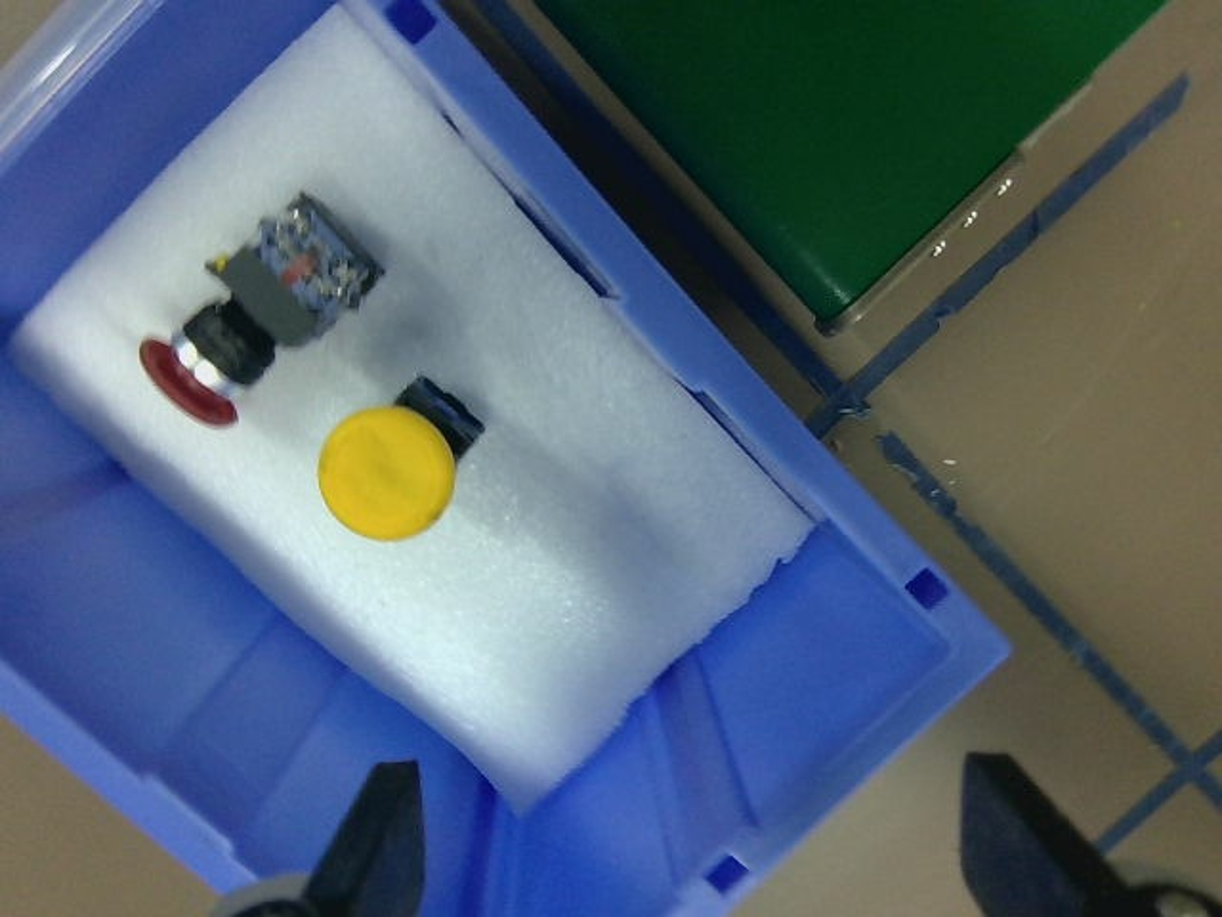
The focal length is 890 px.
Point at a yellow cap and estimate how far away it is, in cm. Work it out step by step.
Location: (384, 463)
Edges: (338, 425), (434, 520)
Size in the image = sqrt((434 - 338)^2 + (520 - 425)^2) = 135 px
Real size: about 3.9 cm
Distance from the camera = focal length * real size / size in the image = 890 * 3.9 / 135 = 25.7 cm
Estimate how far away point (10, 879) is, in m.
0.389
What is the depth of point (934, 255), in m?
0.359
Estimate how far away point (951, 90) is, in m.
0.275
